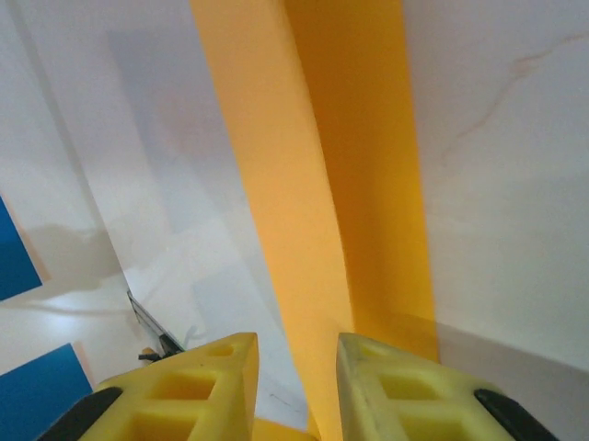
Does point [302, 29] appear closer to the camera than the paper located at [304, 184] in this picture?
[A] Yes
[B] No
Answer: A
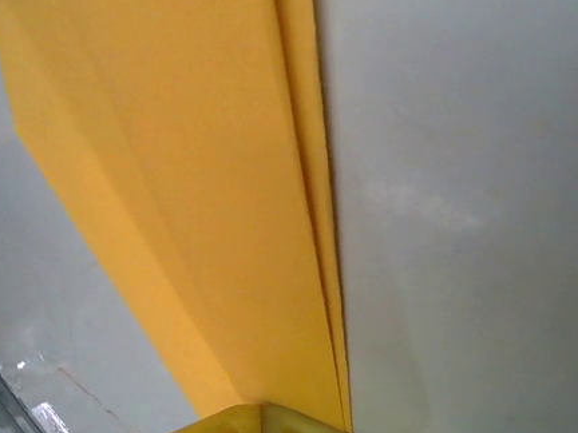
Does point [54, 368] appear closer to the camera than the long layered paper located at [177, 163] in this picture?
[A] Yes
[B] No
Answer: B
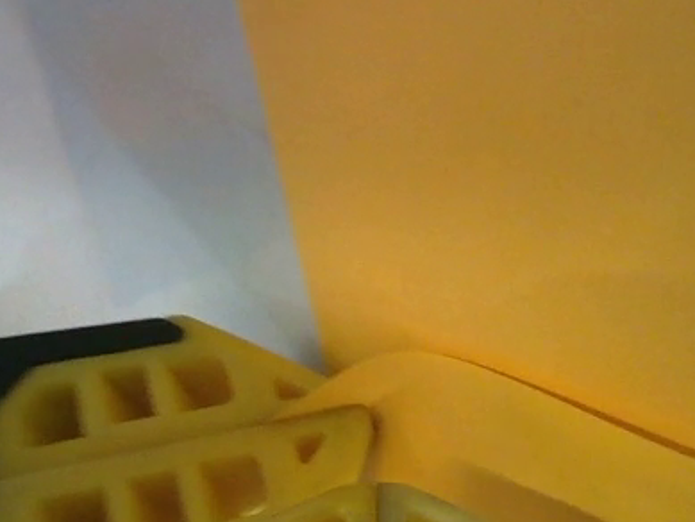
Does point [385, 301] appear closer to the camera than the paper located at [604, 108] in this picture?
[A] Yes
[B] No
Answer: B
